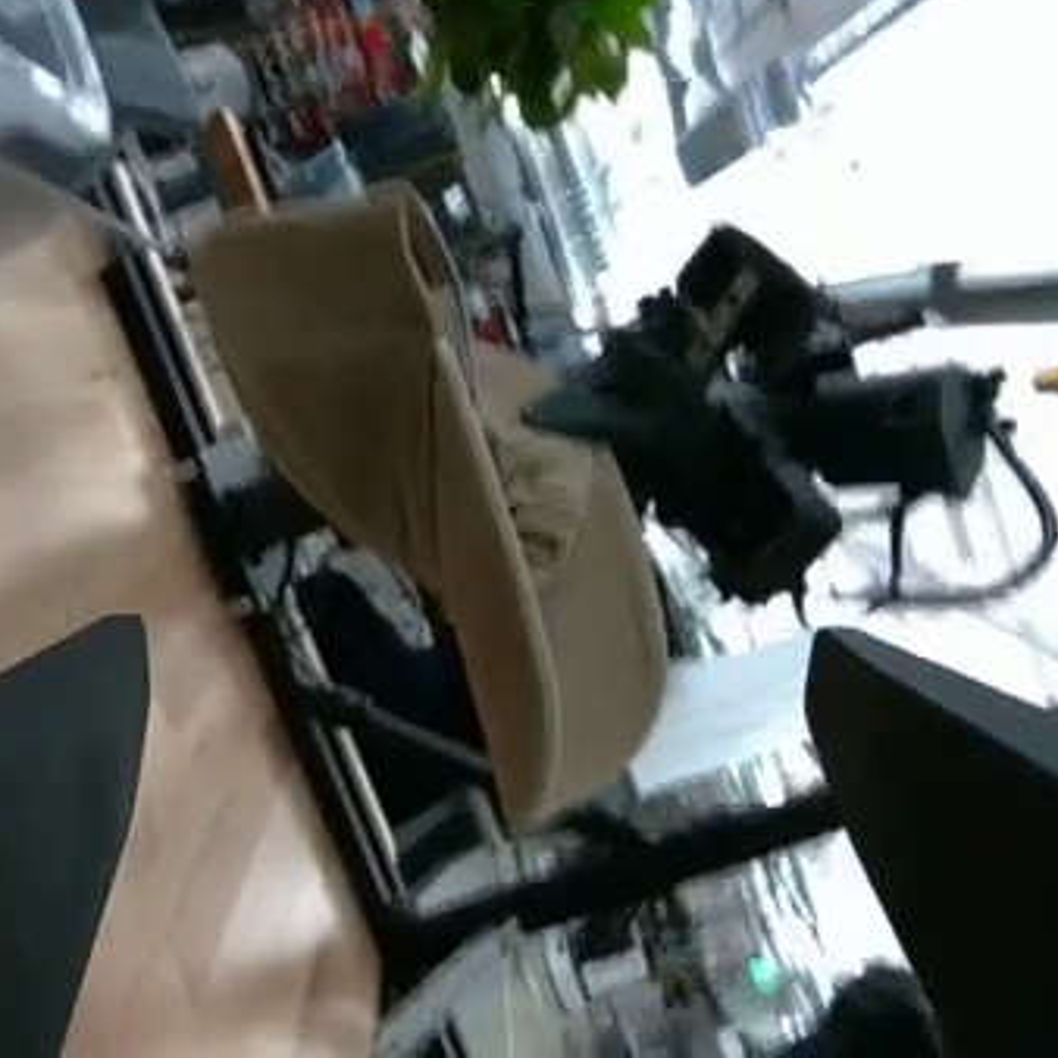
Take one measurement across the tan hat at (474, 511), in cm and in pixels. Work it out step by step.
True span ~ 21.3 cm
Endpoints: (277, 211), (634, 752)
Apparent span = sqrt((634 - 277)**2 + (752 - 211)**2) = 648 px
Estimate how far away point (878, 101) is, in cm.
425.3
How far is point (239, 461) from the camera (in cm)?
76.5
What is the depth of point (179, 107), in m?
0.579
